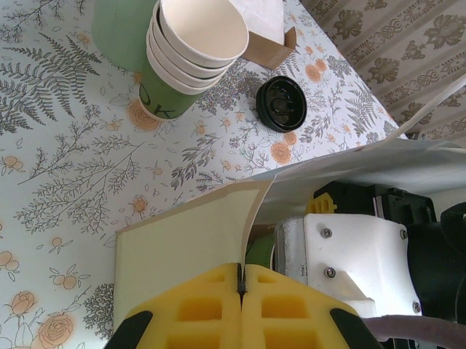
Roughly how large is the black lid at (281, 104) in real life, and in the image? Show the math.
Real size ≈ 9.2 cm
Edges: (281, 76), (281, 132)
Size in the image = 132 - 76 = 56 px
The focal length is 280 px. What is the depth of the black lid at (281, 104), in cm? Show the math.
Depth = focal length × real size / size in the image = 280 × 9.2 / 56 = 46.0 cm
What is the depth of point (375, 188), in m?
0.20
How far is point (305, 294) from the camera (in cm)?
7.0
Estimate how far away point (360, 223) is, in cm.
16.1
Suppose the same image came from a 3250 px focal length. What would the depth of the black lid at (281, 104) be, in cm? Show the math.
Depth = focal length × real size / size in the image = 3250 × 9.2 / 56 = 533.9 cm
